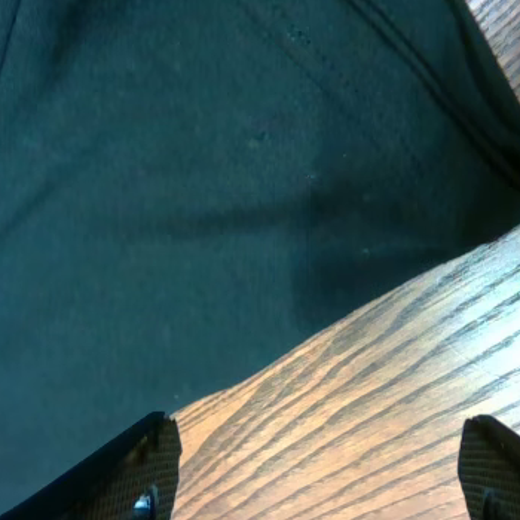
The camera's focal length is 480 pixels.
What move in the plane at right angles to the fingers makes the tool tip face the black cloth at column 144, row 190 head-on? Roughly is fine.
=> left by 5 centimeters; up by 3 centimeters
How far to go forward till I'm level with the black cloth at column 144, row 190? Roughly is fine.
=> ~7 centimeters
